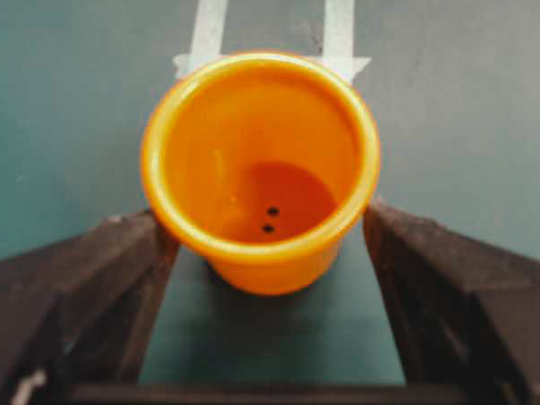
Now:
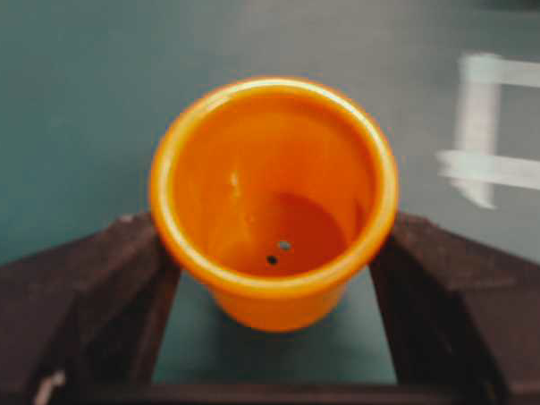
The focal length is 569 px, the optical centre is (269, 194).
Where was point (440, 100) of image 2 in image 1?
[179, 9]
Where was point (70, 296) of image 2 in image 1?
on the gripper
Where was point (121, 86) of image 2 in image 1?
out of view
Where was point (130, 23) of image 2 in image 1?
out of view
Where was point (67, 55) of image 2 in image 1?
out of view
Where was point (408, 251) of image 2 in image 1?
on the gripper
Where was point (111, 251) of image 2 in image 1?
on the gripper
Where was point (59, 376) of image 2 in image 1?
on the gripper
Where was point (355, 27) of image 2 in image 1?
out of view
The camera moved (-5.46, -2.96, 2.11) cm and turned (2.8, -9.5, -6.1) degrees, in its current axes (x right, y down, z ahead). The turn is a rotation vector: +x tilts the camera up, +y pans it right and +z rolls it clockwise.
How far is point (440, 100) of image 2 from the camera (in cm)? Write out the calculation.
In image 1: (179, 9)
Lens distortion: small
Without the rotation = (179, 9) rotated by (-2.8, 9.5, 6.1) degrees = (293, 38)
Parallax in x = 293 − 440 = -147 px
Pixels from centre = 293 − 269 = 24 px
Depth = (focal length × move right − pixels from centre × move ahead) ÷ parallax = (569 × (-5.46) − 24 × 2.11) ÷ (-147) = (-3106.74 − 50.64) ÷ (-147) = -3157.38 ÷ (-147) = 21.5 cm
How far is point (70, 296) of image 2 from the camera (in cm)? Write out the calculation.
In image 1: it moves with the camera, so can't triangulate
Estimated depth ≈ 9.3 cm
